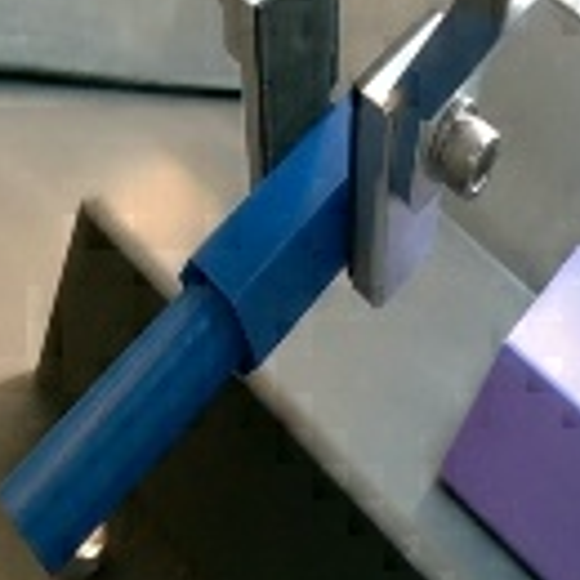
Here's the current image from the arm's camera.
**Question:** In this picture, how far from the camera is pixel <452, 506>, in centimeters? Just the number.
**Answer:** 27.0

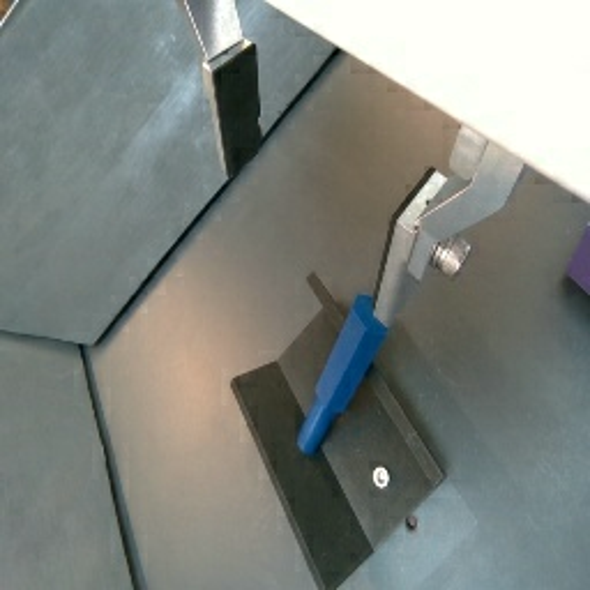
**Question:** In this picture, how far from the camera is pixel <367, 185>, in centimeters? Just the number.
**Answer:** 29.8

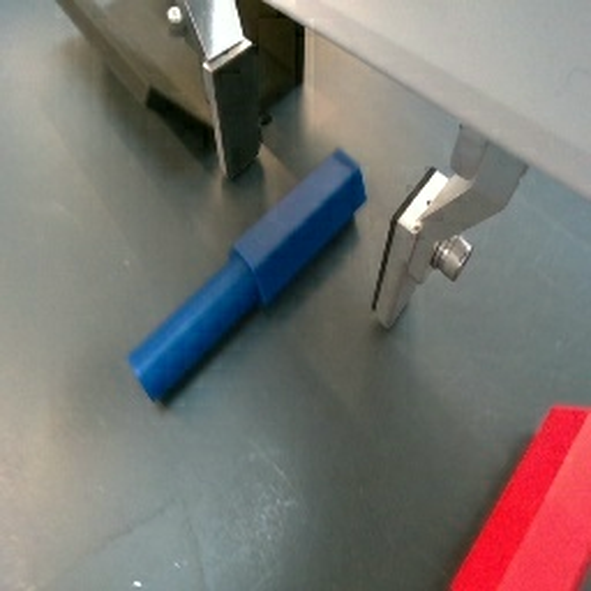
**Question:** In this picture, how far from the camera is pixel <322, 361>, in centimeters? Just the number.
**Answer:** 13.1

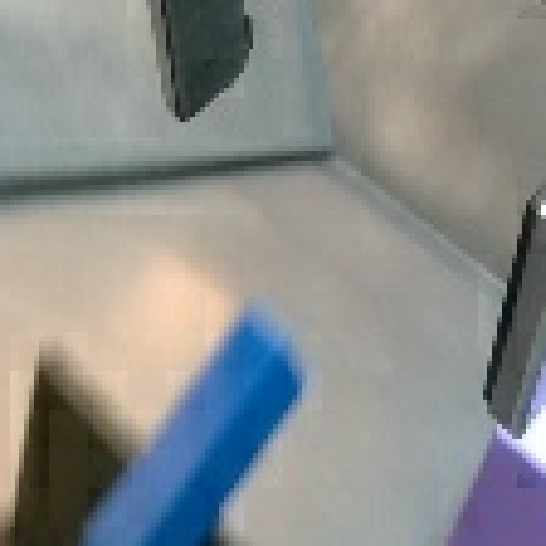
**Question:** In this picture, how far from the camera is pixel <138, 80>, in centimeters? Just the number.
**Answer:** 45.8

